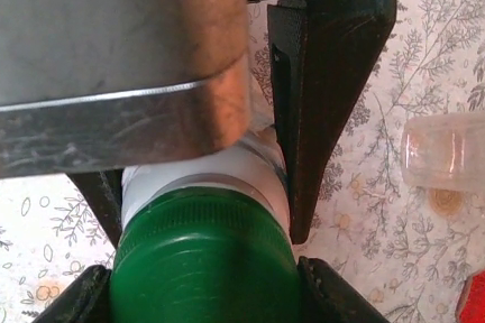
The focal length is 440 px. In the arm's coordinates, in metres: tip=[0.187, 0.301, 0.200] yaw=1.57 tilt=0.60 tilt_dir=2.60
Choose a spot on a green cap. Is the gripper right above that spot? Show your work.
Green cap: at (206, 283)
Where the gripper would land: (202, 282)
Offset right in the image: about -0.004 m
Offset up in the image: about 0.004 m
Image right, in the arm's axes = (cos(yaw), sin(yaw)) = (cos(1.57), sin(1.57)) = (0.001, 1.000)
Image up, in the arm's axes = (-sin(yaw), cos(yaw)) = (-1.000, 0.001)
Move = offset right * image right + offset up * image up = -0.004 * (0.001, 1.000) + 0.004 * (-1.000, 0.001) = (-0.004, -0.004) m
Target = tip + move = (0.187, 0.301) + (-0.004, -0.004) = (0.183, 0.297) m
Length of the move = sqrt((-0.004)^2 + (-0.004)^2) = 0.006 m
Lined up (within 0.02 m)? 0.006 < 0.02, so yes
